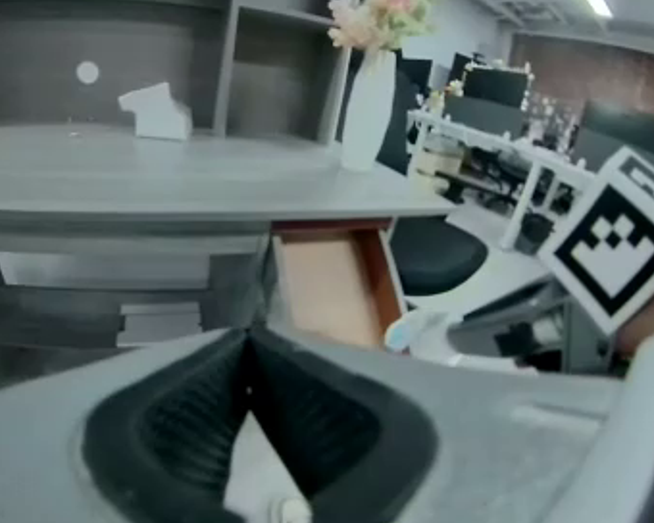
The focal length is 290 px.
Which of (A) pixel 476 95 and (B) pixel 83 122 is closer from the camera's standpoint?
(B) pixel 83 122

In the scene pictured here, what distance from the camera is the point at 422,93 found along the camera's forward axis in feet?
8.967

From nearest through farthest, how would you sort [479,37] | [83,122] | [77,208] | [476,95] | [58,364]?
[77,208]
[83,122]
[58,364]
[476,95]
[479,37]

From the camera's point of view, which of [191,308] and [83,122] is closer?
[83,122]

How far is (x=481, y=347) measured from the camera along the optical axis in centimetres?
24.2

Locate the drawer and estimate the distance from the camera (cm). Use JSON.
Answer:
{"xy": [333, 287], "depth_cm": 47.8}

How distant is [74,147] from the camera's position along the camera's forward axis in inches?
12.21

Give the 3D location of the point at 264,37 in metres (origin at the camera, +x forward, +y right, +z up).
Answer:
(0.527, -0.116, 0.507)

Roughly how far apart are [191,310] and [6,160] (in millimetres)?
531

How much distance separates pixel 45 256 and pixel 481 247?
1373mm

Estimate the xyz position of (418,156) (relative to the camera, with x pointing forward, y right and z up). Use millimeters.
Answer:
(2822, 938, 986)

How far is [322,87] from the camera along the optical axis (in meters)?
0.625

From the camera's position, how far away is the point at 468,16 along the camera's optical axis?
130.87 inches

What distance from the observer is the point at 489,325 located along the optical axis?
0.237 meters

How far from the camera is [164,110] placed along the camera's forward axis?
0.410 meters

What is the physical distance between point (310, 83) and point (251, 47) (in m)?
0.180

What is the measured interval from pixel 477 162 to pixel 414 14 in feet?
14.259

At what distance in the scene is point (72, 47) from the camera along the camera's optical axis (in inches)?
13.01
